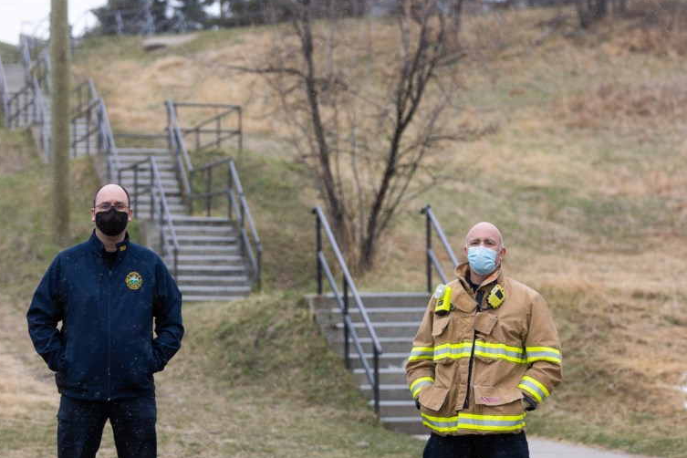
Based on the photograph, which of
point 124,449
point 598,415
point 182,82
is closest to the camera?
point 124,449

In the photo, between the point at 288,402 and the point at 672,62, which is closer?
the point at 288,402

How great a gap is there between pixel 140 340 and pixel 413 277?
11.6 metres

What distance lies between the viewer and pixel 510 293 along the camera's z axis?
4.97 m

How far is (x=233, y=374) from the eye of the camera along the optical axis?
12243mm

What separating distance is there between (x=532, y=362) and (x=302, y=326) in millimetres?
7752

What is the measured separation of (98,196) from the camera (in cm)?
498

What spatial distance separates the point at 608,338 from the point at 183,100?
20.1 m

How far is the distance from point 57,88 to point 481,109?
51.8ft

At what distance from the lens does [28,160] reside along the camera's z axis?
22.2 metres

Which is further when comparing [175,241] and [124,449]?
[175,241]

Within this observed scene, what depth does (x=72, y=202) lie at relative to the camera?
19.6 metres

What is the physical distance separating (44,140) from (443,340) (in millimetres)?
18825

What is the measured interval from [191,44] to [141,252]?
115ft

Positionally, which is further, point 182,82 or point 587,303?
point 182,82

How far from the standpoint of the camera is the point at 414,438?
1017cm

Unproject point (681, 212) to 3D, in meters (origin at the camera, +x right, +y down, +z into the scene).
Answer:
(7.03, -0.35, 22.14)

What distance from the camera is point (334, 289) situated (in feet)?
39.2

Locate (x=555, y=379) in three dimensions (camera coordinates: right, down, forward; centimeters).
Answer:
(97, 69, 486)

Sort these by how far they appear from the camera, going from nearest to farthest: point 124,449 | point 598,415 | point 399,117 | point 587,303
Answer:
1. point 124,449
2. point 598,415
3. point 587,303
4. point 399,117

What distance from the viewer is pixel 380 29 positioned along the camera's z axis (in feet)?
126

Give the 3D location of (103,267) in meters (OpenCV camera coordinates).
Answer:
(-1.14, 0.18, 4.98)

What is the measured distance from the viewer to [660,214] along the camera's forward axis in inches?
872
